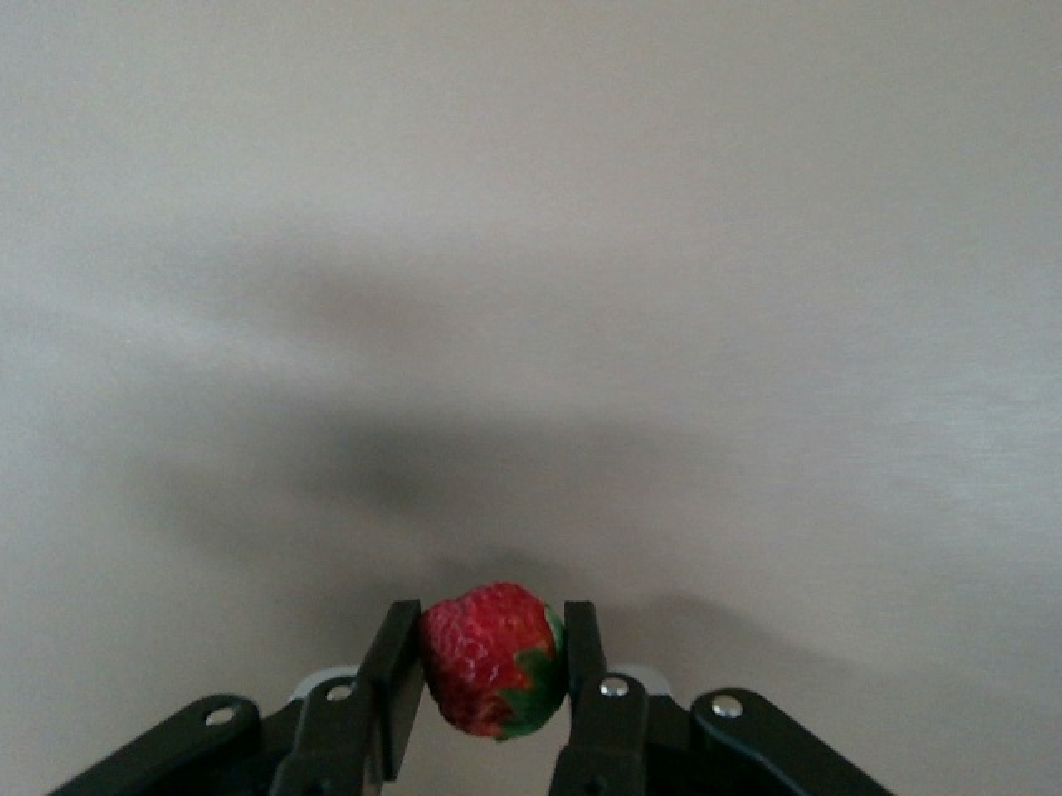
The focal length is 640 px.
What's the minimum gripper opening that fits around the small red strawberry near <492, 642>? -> roughly 3.0 cm
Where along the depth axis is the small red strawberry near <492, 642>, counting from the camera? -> roughly 13.5 cm
